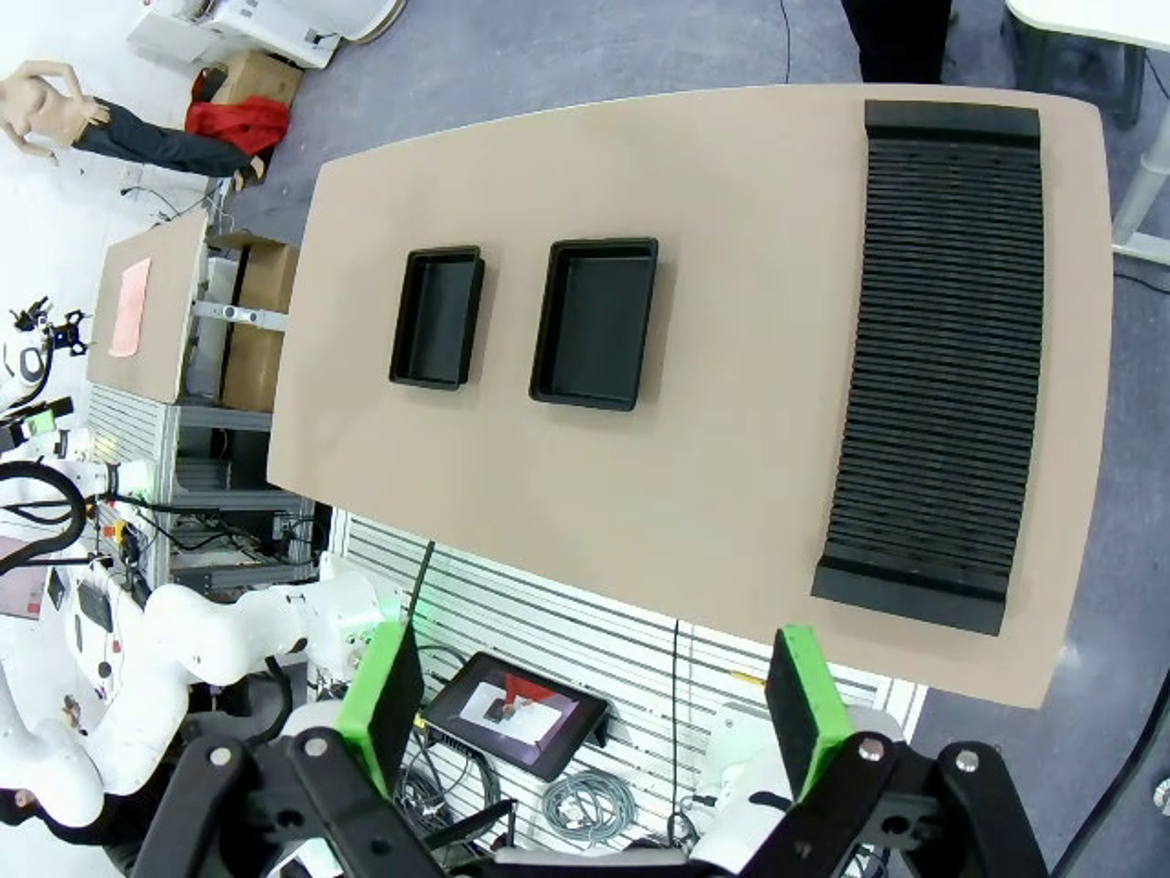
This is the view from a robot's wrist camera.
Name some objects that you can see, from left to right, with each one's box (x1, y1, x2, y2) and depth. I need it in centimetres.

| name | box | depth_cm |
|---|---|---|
| pink paper sheet | [108, 258, 152, 359] | 195.0 |
| red cloth | [185, 97, 289, 155] | 253.1 |
| cardboard box | [212, 51, 303, 106] | 245.5 |
| cardboard box | [221, 241, 300, 413] | 206.3 |
| white table | [331, 510, 927, 852] | 101.1 |
| black plastic tray | [389, 247, 484, 390] | 87.6 |
| black tablet | [422, 651, 609, 781] | 85.8 |
| black plastic tray | [530, 238, 658, 412] | 74.4 |
| coiled gray cable | [541, 770, 636, 845] | 85.4 |
| black ribbed rack | [814, 101, 1044, 635] | 52.6 |

